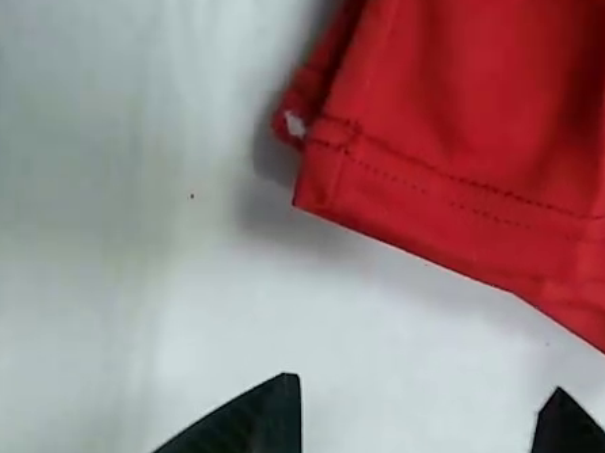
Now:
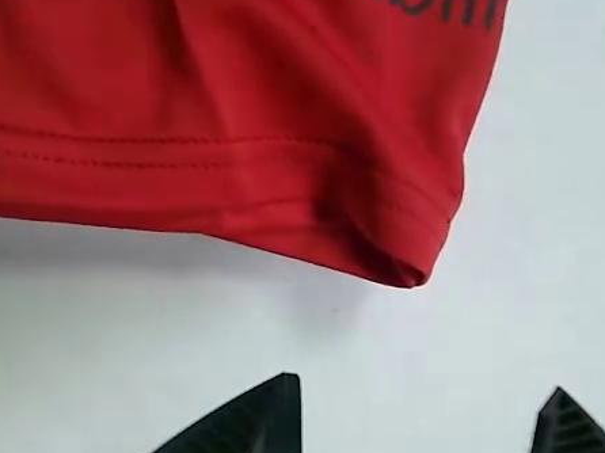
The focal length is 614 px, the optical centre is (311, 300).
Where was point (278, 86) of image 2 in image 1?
out of view
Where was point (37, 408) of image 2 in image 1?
hidden
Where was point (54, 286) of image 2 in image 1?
[339, 290]
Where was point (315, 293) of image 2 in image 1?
[569, 367]
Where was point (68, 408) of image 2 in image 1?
[308, 405]
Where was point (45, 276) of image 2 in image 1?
[335, 278]
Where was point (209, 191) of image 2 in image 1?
[548, 260]
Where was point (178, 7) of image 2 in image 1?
out of view
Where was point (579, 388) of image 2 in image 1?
out of view
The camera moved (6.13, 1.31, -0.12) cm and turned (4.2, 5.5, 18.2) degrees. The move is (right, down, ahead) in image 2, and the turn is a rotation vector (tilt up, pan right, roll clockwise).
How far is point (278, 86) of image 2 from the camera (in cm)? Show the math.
In image 1: out of view, so can't triangulate
Estimated depth ≈ 14.5 cm
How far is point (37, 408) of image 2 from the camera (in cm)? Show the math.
In image 1: hidden, so can't triangulate
Estimated depth ≈ 16.9 cm
